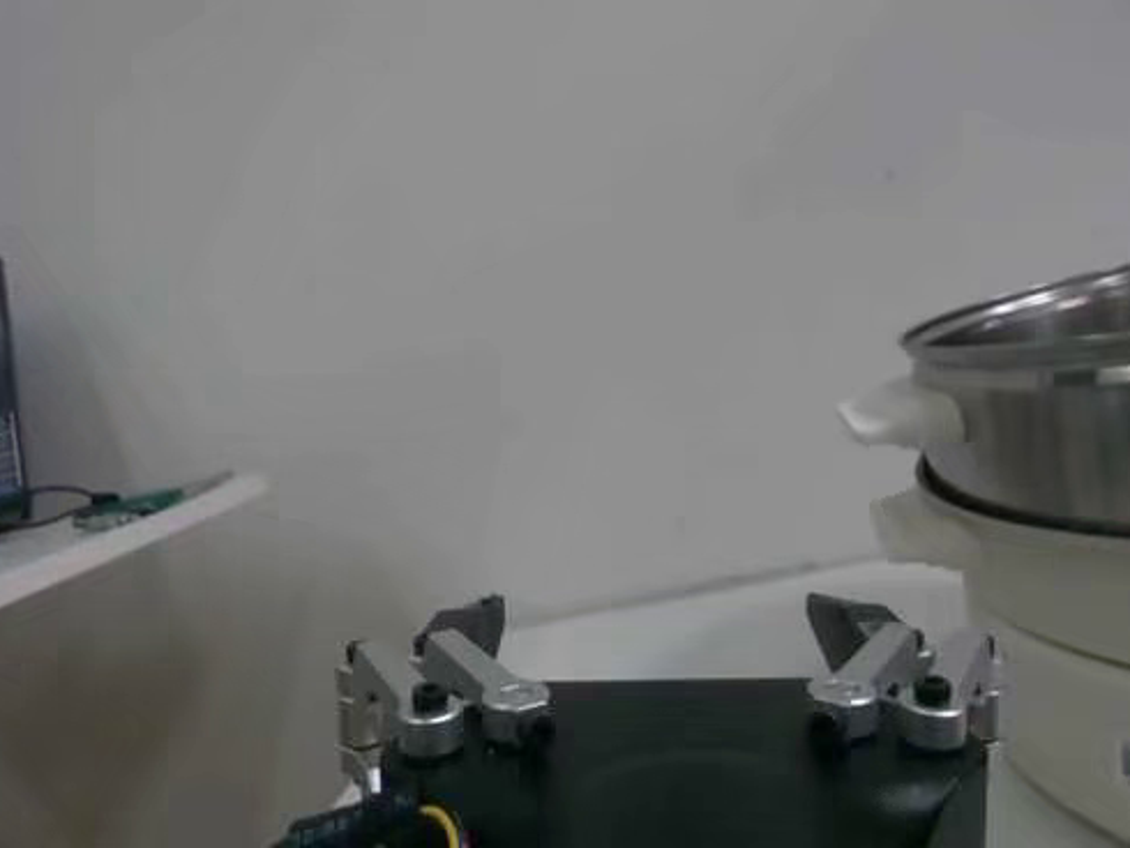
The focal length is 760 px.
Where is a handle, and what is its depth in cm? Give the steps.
Location: (905, 415)
Endpoints: (840, 413), (960, 413)
Size in the image = 960 − 840 = 120 px
Real size ≈ 5.9 cm
Distance from the camera = focal length × real size ÷ size in the image = 760 × 5.9 ÷ 120 = 37.4 cm
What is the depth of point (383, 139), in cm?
68.9
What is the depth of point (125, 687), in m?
0.831
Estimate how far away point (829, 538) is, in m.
0.695
